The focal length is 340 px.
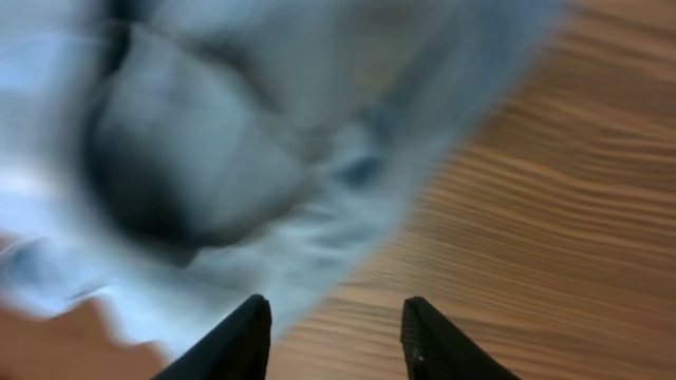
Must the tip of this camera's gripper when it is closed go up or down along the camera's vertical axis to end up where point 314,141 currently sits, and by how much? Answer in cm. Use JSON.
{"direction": "up", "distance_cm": 5.3}

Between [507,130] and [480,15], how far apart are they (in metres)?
0.039

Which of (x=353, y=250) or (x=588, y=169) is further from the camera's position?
(x=353, y=250)

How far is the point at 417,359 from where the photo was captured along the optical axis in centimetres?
8.0

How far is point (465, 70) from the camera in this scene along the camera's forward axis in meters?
0.114

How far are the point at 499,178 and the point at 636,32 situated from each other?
58mm

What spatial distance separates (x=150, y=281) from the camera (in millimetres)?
182

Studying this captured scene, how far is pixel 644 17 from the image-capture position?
9.9 centimetres

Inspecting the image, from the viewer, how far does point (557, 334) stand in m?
0.153

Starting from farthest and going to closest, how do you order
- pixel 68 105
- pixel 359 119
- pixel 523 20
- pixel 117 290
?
pixel 117 290, pixel 68 105, pixel 359 119, pixel 523 20

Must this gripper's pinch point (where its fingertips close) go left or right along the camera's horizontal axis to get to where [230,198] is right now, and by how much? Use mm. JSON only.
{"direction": "left", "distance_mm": 47}

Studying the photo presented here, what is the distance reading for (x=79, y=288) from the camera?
0.189 m

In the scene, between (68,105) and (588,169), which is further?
(68,105)

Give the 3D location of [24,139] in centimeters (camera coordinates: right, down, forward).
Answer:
(-14.4, -2.3, 15.7)

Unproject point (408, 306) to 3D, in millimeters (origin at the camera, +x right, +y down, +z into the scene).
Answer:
(19, 31, 90)

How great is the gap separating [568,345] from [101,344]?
0.276 m

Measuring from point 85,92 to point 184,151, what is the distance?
4.8 cm

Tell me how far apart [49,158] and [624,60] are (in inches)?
9.14

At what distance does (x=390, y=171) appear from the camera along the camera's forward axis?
0.441ft

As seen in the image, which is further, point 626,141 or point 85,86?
point 85,86

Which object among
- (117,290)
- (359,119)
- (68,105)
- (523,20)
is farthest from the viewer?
(117,290)

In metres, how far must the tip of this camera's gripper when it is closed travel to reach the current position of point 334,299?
0.077

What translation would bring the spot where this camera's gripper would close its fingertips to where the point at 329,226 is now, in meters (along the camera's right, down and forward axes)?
(-0.002, -0.018, 0.056)

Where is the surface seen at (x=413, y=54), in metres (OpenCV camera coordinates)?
(0.026, -0.045, 0.115)

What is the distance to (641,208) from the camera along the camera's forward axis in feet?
0.400

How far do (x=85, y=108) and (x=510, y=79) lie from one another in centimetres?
17.0

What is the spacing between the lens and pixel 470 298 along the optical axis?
0.503ft
